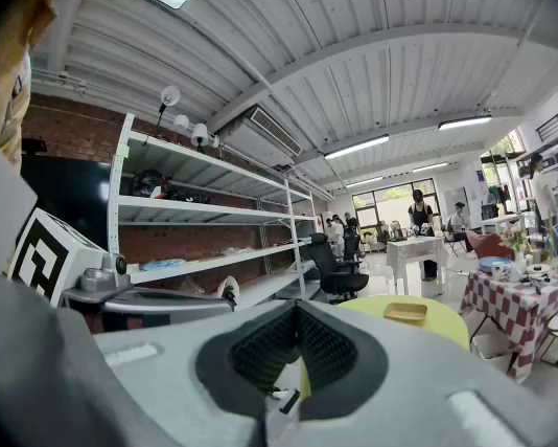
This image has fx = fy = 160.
Distance to the spot at pixel (344, 130) exceeds distance to the spot at pixel (292, 87) by how much in m? A rough figure will do. Answer: approx. 1.0 m
In this picture, how far from the camera is the spot at pixel (254, 244) in m? A rough figure will do. Answer: approx. 2.5 m
Which sits further from the lens, the spot at pixel (388, 276) or the spot at pixel (306, 123)? Answer: the spot at pixel (388, 276)
Guess how far the spot at pixel (316, 82) is from the lens. (in m) A rough figure will do. Answer: approx. 1.6 m
Work out how far the spot at pixel (311, 226) is from the camera's viewpoint. (in m) A rough figure will do. Answer: approx. 3.3 m
